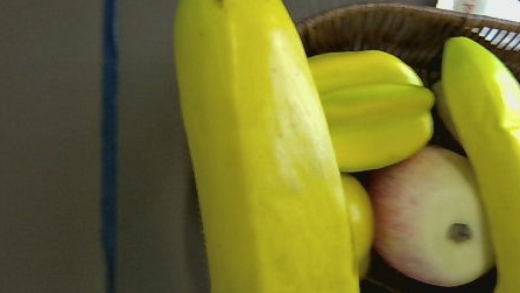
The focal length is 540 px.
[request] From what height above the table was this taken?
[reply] 35.2 cm
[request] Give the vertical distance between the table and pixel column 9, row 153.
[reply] 0.0 cm
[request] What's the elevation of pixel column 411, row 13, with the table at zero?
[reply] 4.6 cm
